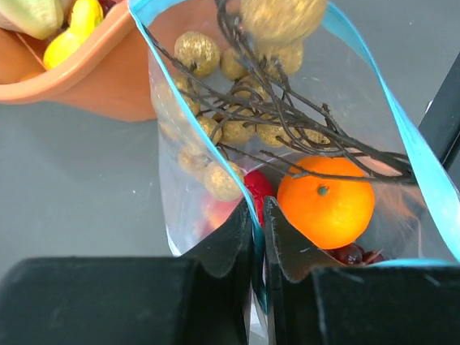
If the photo were mistakenly rotated 180 degrees and then flipped left-to-right, which side of centre would the bag at (423,224) be on, left or right? right
A hand reaching in from which edge of the photo is more likely to knock the bag at (423,224), left or right? right
